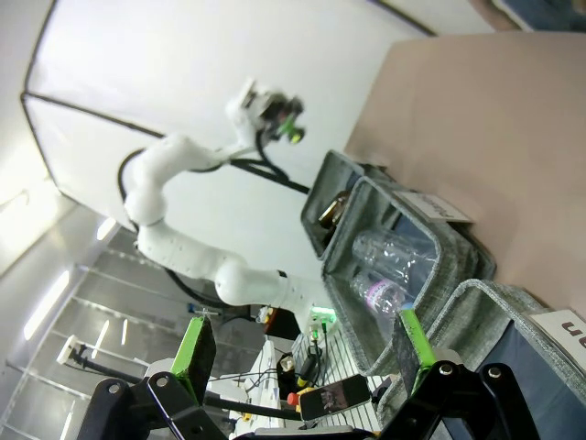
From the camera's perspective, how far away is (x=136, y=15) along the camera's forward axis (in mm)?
1055

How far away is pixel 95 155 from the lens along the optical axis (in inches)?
59.76

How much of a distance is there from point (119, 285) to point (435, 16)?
4497mm

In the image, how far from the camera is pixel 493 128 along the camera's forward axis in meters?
0.435

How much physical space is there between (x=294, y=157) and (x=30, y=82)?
4.610 ft

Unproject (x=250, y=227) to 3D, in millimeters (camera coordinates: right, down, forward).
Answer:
(-224, 7, 1729)

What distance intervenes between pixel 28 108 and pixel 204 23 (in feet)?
3.538

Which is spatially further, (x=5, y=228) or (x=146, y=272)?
(x=146, y=272)

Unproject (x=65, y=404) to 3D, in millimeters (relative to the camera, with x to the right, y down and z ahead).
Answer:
(-2450, 1914, 2608)

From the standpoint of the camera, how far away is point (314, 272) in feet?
6.395

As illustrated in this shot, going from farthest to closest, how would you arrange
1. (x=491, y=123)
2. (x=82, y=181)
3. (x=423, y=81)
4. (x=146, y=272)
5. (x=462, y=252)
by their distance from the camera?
1. (x=146, y=272)
2. (x=82, y=181)
3. (x=423, y=81)
4. (x=491, y=123)
5. (x=462, y=252)

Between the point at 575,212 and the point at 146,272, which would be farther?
the point at 146,272

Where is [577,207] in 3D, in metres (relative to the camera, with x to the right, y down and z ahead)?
(0.312, -0.021, 0.270)

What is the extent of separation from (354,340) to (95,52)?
1484mm

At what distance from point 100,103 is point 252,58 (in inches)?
29.12

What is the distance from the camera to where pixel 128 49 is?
1.150 m

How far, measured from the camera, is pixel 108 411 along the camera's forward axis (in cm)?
7.3

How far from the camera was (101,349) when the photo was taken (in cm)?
335.4

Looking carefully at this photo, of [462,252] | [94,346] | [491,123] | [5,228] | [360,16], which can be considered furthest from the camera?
[94,346]

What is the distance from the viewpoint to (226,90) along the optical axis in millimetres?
1311

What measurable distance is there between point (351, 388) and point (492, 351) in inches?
16.74

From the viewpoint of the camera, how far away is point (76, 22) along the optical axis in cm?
101.9

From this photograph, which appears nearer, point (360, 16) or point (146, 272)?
point (360, 16)
